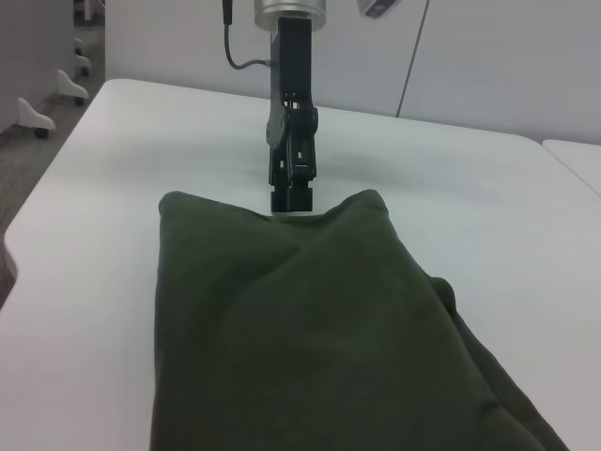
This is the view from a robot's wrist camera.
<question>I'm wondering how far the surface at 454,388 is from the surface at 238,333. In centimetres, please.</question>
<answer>~12.3 centimetres</answer>
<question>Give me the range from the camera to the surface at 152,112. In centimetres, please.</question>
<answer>~67.0 centimetres</answer>
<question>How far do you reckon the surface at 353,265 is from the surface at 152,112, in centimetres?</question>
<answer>~38.8 centimetres</answer>
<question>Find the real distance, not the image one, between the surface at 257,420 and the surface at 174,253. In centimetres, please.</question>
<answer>~14.1 centimetres</answer>
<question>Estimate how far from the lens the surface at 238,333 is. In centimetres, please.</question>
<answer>~32.7 centimetres</answer>
